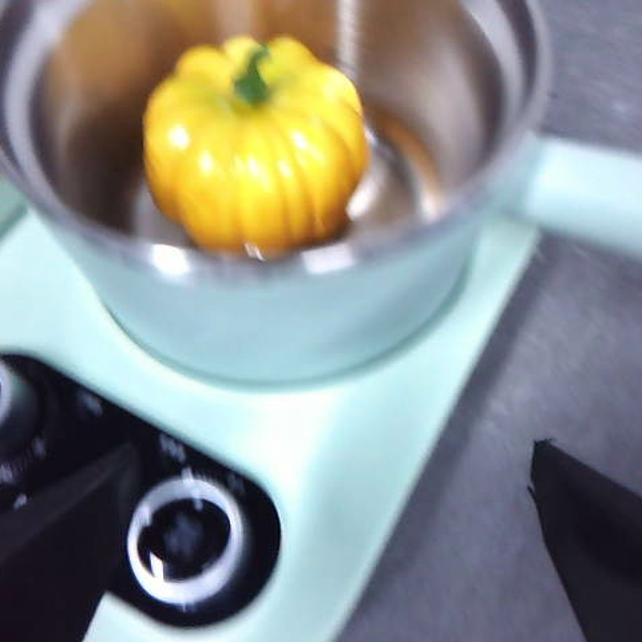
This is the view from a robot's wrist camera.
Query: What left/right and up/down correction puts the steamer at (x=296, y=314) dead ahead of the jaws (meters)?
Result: 0.011 m to the left, then 0.016 m up
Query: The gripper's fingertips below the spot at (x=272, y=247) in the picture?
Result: yes
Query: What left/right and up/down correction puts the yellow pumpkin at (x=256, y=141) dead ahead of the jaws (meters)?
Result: 0.026 m to the left, then 0.055 m up
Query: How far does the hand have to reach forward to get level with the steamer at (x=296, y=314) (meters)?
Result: 0.044 m
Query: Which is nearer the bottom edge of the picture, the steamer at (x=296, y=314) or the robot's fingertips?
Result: the robot's fingertips
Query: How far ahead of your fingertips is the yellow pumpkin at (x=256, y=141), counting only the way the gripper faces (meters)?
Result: 0.103 m
